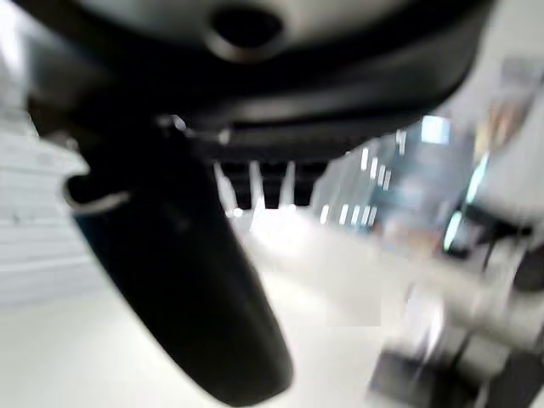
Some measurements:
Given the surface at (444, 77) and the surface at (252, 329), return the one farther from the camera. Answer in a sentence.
Of the surface at (444, 77) and the surface at (252, 329), the more remote from the camera is the surface at (252, 329).
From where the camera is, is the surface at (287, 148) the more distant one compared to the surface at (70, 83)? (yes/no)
Yes
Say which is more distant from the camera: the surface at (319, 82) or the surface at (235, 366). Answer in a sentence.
Of the surface at (319, 82) and the surface at (235, 366), the more distant from the viewpoint is the surface at (235, 366).
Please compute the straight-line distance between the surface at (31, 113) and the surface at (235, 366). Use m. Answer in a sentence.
The estimated distance from the surface at (235, 366) to the surface at (31, 113) is 0.081 meters.
